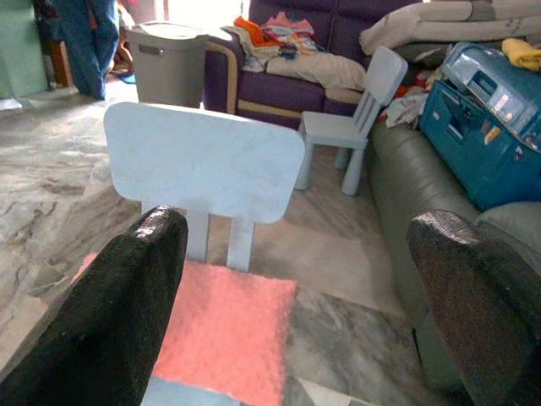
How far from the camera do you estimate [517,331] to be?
0.06 m

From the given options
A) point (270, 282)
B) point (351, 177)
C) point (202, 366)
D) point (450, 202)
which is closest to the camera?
point (202, 366)

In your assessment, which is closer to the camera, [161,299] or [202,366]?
[161,299]

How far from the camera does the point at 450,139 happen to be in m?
0.99

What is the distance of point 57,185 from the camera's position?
54.95 inches

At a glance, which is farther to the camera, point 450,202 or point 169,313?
point 450,202

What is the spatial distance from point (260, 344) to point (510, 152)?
0.65m

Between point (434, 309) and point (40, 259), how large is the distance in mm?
1270

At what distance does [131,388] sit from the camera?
6.8 centimetres

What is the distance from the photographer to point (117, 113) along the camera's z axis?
1.994 ft

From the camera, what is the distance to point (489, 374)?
7.0 cm

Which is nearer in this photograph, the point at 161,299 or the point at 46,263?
the point at 161,299

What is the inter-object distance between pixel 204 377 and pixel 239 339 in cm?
7.5

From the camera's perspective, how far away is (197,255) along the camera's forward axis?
0.70 meters

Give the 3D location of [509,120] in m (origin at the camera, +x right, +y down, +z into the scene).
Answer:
(0.516, -0.173, 0.766)

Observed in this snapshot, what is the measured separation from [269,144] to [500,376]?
55.8 cm

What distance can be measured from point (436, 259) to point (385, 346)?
3.400 feet

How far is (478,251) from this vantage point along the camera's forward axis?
0.07m

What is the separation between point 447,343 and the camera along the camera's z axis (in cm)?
8.5

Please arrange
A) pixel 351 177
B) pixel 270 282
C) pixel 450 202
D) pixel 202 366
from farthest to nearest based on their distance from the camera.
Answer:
1. pixel 351 177
2. pixel 450 202
3. pixel 270 282
4. pixel 202 366

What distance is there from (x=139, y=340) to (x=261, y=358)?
537mm

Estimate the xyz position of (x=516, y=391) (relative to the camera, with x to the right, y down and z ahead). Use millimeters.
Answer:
(44, 35, 64)

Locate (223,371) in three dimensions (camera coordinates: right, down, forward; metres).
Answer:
(-0.078, 0.265, 0.534)
